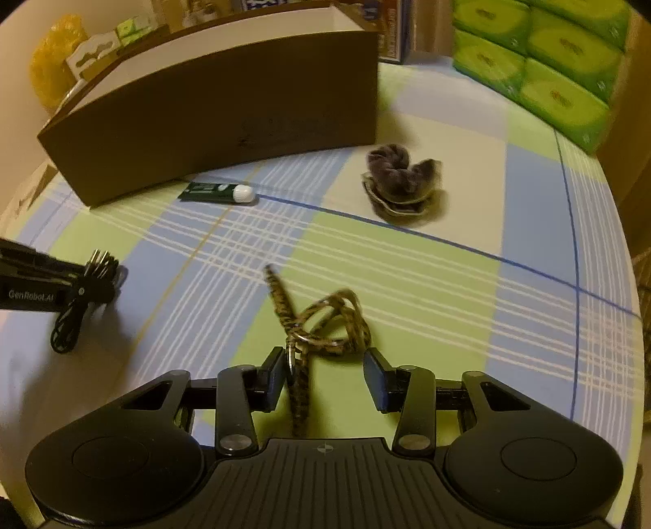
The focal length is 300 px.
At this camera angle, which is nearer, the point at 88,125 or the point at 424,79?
the point at 88,125

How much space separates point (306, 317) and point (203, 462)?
129 mm

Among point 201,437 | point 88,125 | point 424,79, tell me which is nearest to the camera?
point 201,437

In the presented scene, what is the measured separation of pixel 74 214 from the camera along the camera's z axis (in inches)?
10.93

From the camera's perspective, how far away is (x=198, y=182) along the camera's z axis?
0.266 meters

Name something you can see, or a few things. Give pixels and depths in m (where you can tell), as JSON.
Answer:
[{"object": "hair clip", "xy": [322, 322], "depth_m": 0.180}, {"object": "cable", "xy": [69, 326]}]

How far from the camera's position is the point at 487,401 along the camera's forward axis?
6.9cm

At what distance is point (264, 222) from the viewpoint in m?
0.233

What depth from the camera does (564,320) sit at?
170mm

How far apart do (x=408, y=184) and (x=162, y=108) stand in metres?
0.211

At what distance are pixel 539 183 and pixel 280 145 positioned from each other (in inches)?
10.12

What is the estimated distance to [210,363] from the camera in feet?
0.578

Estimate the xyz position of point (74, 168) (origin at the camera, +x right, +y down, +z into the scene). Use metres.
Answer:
(-0.260, -0.118, 0.221)

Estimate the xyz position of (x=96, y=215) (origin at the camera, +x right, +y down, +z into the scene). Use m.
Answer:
(-0.257, -0.076, 0.269)

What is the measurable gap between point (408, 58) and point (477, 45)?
13.5cm

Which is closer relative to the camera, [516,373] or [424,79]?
[516,373]

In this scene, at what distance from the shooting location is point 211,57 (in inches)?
6.80

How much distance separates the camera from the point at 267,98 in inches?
8.48
